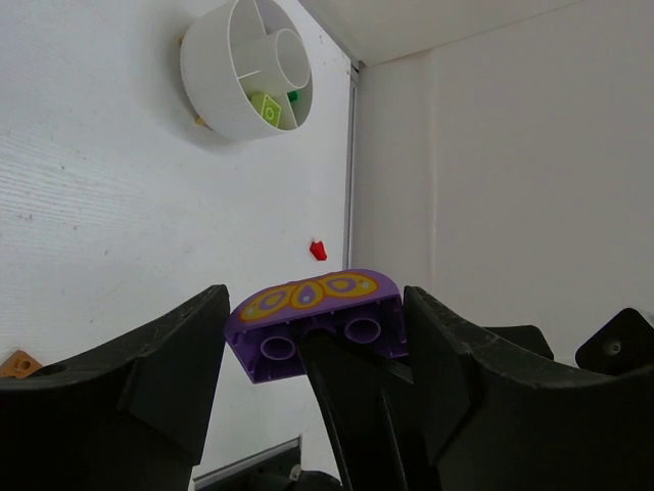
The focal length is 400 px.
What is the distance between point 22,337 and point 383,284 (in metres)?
0.320

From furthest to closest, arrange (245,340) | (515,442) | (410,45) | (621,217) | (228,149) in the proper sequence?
(410,45) > (621,217) > (228,149) > (245,340) > (515,442)

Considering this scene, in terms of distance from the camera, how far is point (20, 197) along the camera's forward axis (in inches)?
12.42

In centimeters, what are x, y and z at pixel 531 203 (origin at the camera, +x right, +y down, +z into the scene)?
(34.2, -8.2, 67.3)

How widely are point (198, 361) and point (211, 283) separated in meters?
0.379

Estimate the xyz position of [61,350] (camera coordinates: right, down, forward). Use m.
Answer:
(-0.228, 0.084, 0.337)

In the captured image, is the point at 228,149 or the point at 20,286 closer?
the point at 20,286

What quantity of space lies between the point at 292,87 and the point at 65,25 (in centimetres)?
21.1

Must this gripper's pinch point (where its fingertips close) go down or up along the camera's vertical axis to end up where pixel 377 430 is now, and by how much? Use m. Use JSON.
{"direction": "down", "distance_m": 0.054}

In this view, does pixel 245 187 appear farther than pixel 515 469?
Yes

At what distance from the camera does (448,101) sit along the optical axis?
779 millimetres

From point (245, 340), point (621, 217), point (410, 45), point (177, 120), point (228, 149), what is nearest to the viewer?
point (245, 340)

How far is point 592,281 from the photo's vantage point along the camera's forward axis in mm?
614

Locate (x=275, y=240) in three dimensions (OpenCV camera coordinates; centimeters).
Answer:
(-7.9, -1.5, 58.4)

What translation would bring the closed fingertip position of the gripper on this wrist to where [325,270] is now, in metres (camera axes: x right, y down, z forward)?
(-0.002, 0.017, 0.549)

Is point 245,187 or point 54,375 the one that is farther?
point 245,187

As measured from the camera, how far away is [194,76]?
418 mm

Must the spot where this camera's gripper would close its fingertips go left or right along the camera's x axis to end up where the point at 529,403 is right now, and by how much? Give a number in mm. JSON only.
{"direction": "right", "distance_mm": 33}

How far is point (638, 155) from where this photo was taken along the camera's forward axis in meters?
0.605

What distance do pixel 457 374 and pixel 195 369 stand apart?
0.070m

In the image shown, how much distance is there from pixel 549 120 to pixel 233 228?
559 mm

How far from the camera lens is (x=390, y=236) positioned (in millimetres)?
796

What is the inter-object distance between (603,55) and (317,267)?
585mm

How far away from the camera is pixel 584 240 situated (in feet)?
2.055

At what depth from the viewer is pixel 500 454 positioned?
6.6cm

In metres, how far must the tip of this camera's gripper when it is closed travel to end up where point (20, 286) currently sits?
0.290

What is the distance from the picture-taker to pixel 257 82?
43.1cm
